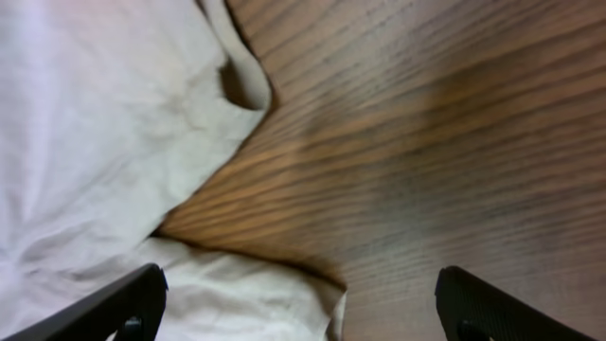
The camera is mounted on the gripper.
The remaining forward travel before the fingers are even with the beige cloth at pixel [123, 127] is 132 mm.
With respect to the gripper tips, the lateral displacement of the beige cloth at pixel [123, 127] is 124 mm to the left.
